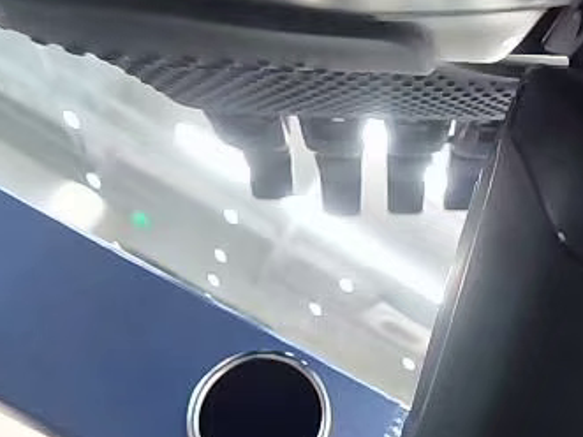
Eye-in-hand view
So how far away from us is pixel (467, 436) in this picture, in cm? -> 5.2 centimetres
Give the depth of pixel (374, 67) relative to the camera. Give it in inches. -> 2.5 inches
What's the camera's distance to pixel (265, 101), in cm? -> 10.1 centimetres
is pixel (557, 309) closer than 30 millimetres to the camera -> no
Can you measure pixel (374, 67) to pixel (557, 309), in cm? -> 3.5 centimetres
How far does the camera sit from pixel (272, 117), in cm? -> 12.1 centimetres
